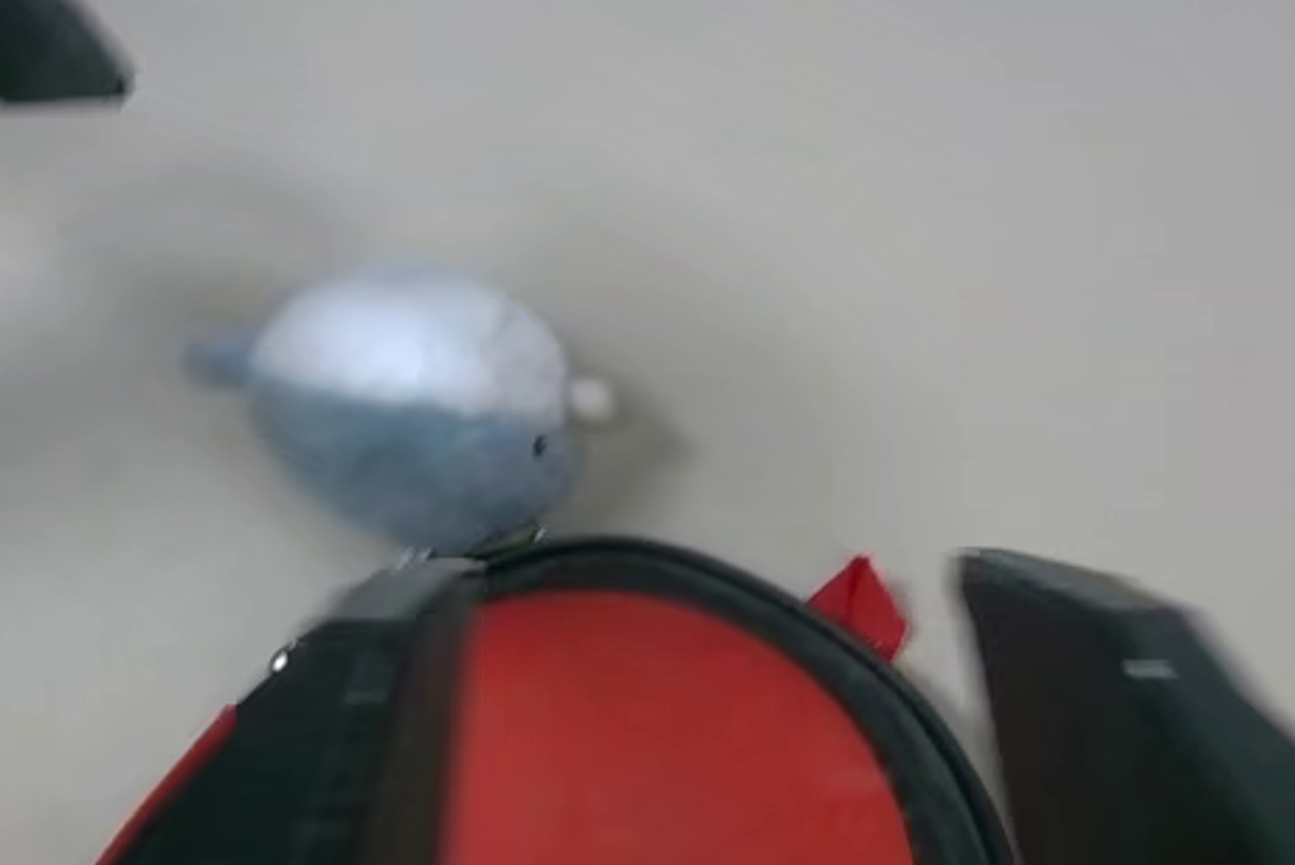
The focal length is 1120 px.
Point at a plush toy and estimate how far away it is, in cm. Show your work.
Position in the image: (418, 401)
Endpoints: (308, 289), (539, 520)
Size in pixels = sqrt((539 - 308)^2 + (520 - 289)^2) = 327 px
Real size: about 7.7 cm
Distance from the camera = focal length * real size / size in pixels = 1120 * 7.7 / 327 = 26.4 cm
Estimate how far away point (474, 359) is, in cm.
25.4
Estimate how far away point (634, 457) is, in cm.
29.4
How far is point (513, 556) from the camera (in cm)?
25.9
